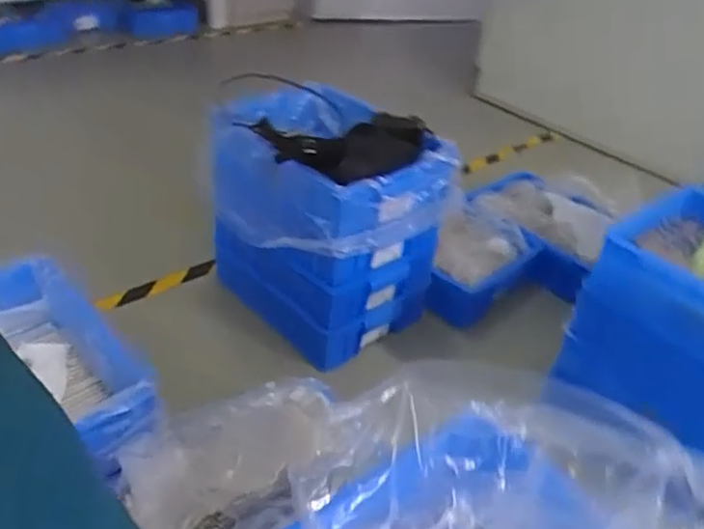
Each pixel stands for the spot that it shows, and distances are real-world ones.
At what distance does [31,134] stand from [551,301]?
4.394 feet

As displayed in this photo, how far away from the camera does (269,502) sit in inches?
35.08

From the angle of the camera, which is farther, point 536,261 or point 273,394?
point 536,261

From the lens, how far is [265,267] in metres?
1.261

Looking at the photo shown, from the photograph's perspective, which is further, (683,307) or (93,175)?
(93,175)

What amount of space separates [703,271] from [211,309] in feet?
3.297

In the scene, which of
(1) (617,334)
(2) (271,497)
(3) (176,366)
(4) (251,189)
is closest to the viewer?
(2) (271,497)

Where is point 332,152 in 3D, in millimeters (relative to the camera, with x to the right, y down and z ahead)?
(-33, -190, 1084)

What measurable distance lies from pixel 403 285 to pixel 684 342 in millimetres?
536

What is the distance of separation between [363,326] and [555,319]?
1.639ft

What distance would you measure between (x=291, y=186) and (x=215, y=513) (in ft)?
1.824

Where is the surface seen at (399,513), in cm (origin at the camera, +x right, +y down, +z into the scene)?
(5.3, 27.8, 71.7)

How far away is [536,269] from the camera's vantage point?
1.517 metres

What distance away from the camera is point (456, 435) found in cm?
70.5

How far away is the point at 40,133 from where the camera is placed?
161.3cm

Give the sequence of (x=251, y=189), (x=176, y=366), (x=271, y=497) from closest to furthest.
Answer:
(x=271, y=497) < (x=251, y=189) < (x=176, y=366)

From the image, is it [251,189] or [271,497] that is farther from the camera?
[251,189]

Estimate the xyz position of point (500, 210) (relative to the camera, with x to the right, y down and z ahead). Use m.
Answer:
(0.372, -0.134, 1.611)

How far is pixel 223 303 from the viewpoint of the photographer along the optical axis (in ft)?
4.895

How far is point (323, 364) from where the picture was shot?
136.6cm

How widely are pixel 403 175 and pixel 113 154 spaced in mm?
842

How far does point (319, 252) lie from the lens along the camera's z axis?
1.136m

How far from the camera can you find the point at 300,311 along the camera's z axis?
1.300 metres
